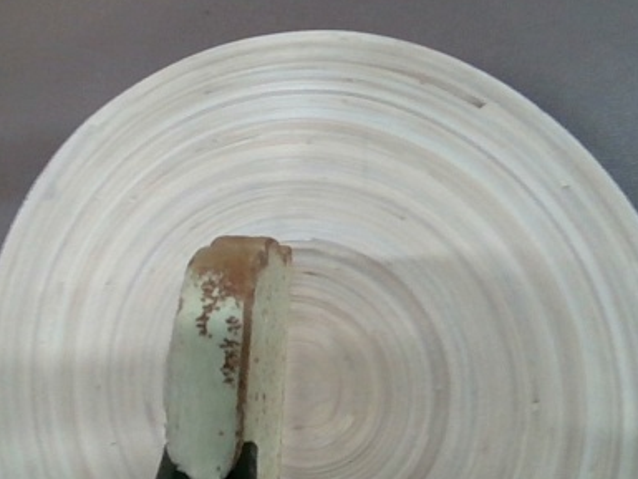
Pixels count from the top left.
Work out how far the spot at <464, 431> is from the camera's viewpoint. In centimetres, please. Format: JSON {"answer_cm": 27.3}
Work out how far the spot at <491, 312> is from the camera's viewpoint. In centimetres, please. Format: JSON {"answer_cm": 26.9}
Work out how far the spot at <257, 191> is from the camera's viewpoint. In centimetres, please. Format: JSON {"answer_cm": 28.9}
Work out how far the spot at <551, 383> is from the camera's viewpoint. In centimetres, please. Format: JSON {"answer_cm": 26.0}
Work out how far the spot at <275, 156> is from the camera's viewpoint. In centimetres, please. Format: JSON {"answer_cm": 28.4}
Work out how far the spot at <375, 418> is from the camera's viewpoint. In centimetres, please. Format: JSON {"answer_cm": 28.5}
